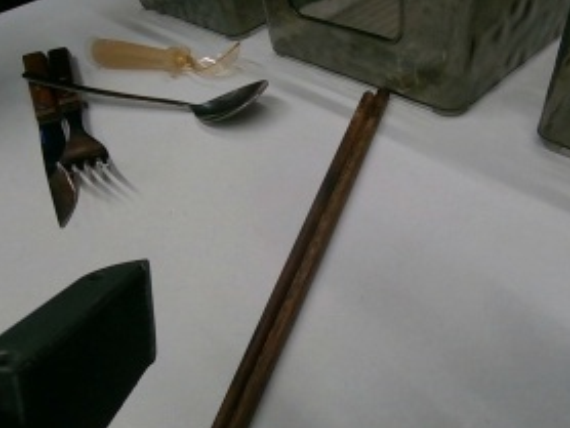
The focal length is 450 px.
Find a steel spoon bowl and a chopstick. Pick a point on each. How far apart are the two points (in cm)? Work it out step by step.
Steel spoon bowl: pixel (222, 107), depth ≈ 24.8 cm
Chopstick: pixel (230, 424), depth ≈ 13.7 cm
Difference across the image ≈ 13.4 cm
Depth difference = 24.8 − 13.7 = 11.1 cm
Straight-line distance = √(difference across the image² + depth difference²) = √(13.4² + 11.1²) = 17.4 cm
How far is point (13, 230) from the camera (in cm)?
21.9
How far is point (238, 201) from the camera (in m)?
0.207
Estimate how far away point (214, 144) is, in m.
0.241
